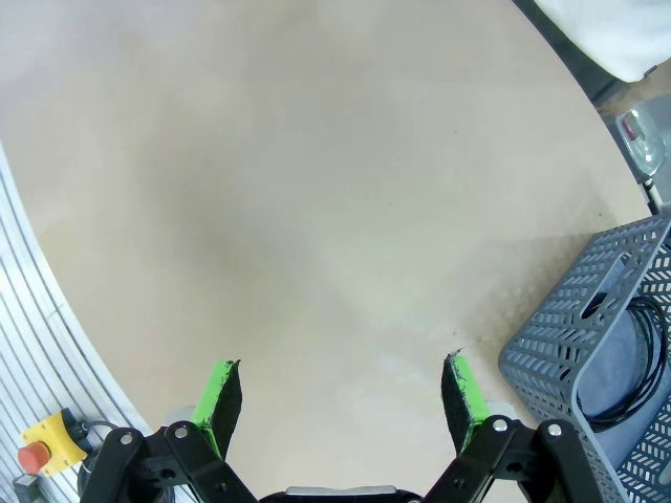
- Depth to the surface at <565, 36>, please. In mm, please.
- 352 mm
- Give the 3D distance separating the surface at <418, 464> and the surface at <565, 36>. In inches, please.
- 20.5 in
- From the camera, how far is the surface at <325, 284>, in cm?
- 31.5 cm
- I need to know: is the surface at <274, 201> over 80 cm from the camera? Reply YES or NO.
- NO
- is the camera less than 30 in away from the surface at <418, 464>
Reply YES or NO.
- YES
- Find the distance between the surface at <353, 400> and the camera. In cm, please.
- 31.2 cm
